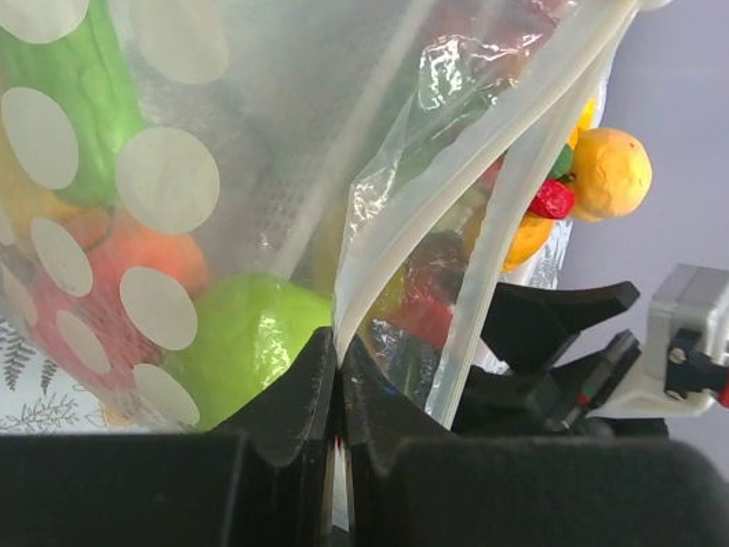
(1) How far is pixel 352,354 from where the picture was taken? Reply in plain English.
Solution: Pixel 352,354 lies at roughly 0.119 m from the camera.
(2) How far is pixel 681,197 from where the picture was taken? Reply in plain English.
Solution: Pixel 681,197 lies at roughly 0.736 m from the camera.
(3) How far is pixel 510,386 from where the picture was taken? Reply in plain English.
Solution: Pixel 510,386 lies at roughly 0.265 m from the camera.
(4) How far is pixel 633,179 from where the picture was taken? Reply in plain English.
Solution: Pixel 633,179 lies at roughly 0.424 m from the camera.
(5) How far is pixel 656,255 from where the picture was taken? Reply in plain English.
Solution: Pixel 656,255 lies at roughly 0.758 m from the camera.
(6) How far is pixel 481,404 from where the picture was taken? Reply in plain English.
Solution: Pixel 481,404 lies at roughly 0.272 m from the camera.
